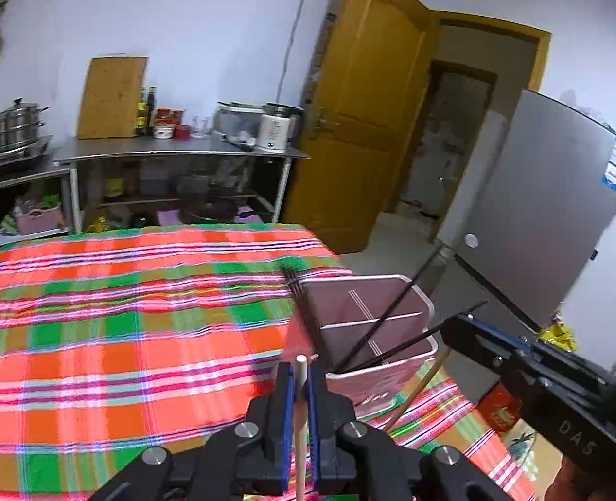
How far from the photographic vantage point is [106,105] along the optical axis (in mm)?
1106

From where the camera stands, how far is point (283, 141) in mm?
1361

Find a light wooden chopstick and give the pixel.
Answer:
(300, 445)

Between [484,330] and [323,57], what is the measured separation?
1.66 m

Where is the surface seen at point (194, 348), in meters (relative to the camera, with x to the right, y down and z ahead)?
(-0.142, 0.120, 0.340)

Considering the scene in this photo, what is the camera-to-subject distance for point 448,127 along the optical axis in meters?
3.32

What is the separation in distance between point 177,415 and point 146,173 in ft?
4.66

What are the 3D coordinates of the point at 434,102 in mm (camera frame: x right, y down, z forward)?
(1489, -1808, 3036)

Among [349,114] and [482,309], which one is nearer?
[482,309]

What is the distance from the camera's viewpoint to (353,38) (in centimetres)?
131.0

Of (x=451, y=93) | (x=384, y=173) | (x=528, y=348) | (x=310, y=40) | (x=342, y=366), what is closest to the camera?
(x=528, y=348)

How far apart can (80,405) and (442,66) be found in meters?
3.77

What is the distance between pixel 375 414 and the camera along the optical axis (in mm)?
322

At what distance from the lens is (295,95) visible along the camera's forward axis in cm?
171.8

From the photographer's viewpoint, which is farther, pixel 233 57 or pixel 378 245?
pixel 378 245

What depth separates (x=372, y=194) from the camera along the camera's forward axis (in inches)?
81.45

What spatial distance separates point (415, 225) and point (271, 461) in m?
3.65

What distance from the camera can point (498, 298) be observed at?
0.97m
